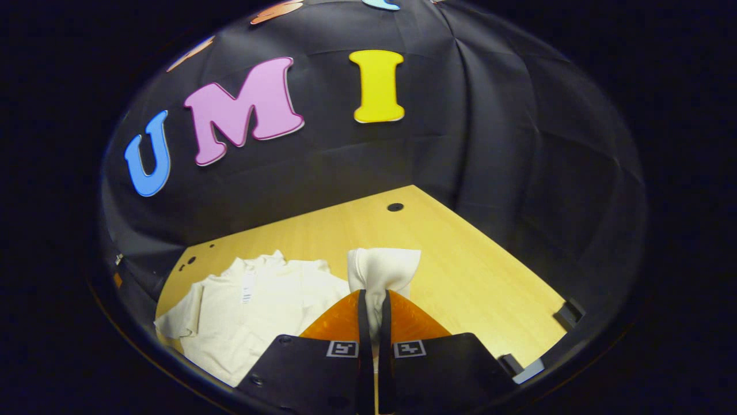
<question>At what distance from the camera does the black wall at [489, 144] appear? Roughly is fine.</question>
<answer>21 in</answer>
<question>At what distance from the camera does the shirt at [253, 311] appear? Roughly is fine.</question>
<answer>11 in</answer>
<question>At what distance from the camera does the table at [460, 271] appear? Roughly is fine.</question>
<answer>11 in</answer>
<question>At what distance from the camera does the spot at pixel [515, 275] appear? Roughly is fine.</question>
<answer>10 in</answer>
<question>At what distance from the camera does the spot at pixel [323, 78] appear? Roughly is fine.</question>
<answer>15 in</answer>
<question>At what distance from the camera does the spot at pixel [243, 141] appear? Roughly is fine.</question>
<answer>16 in</answer>
